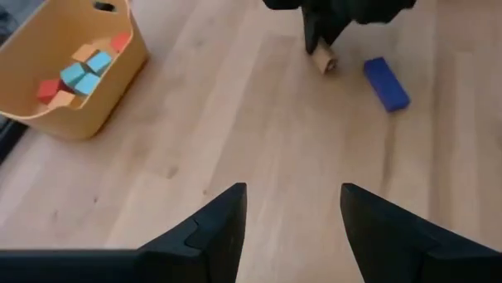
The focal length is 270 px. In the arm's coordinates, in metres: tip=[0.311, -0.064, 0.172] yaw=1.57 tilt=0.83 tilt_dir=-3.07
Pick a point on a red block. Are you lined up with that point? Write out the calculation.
Red block: at (50, 86)
Spot straight below the gripper: (292, 254)
Error right in the image ≈ -0.328 m
Error up in the image ≈ 0.219 m
Image right, in the arm's axes = (cos(yaw), sin(yaw)) = (cos(1.57), sin(1.57)) = (0.001, 1.000)
Image up, in the arm's axes = (-sin(yaw), cos(yaw)) = (-1.000, 0.001)
Move = error right * image right + error up * image up = -0.328 * (0.001, 1.000) + 0.219 * (-1.000, 0.001) = (-0.219, -0.328) m
New position = tip + move = (0.311, -0.064) + (-0.219, -0.328) = (0.092, -0.392) m
Length of the move = sqrt((-0.219)^2 + (-0.328)^2) = 0.394 m
Lined up (within 0.02 m)? 0.394 >= 0.02, so no
